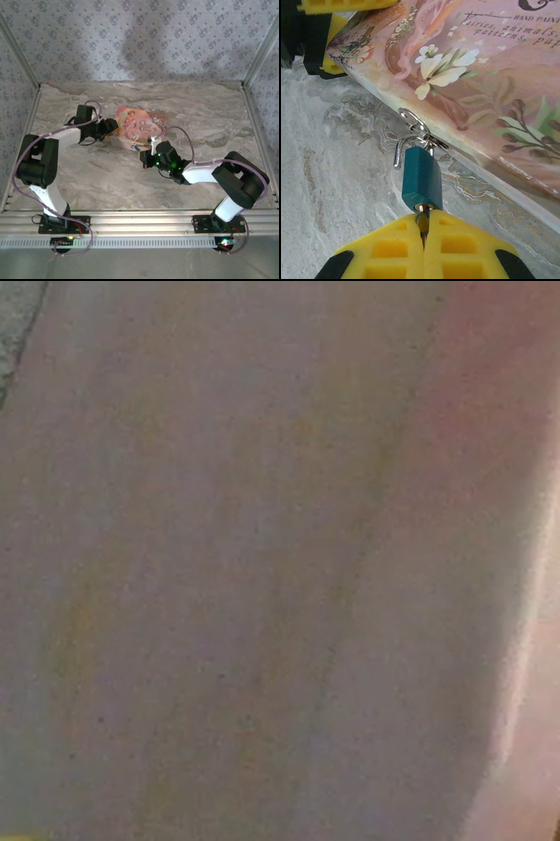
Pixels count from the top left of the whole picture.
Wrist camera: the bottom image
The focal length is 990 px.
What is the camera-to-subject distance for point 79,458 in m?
0.114

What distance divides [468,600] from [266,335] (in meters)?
0.038

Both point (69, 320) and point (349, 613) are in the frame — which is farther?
point (69, 320)

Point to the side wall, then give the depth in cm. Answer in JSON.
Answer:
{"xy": [246, 549], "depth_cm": 9.1}

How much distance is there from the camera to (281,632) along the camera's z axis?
0.280 ft

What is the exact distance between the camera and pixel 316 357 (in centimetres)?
9.2

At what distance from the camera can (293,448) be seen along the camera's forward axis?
0.091m

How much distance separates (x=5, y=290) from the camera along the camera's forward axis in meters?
0.131

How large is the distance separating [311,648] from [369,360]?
0.086 ft

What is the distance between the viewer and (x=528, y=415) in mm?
75

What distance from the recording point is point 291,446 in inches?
3.58

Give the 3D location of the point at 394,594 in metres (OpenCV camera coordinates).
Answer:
(0.009, 0.003, 0.078)

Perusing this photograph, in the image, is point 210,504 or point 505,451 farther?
point 210,504

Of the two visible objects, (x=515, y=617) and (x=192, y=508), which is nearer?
(x=515, y=617)

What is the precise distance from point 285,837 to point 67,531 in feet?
0.152

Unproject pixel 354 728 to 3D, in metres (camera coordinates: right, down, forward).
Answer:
(0.006, 0.013, 0.078)

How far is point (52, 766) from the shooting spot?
0.098 meters

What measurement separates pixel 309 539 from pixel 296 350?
2.0 cm
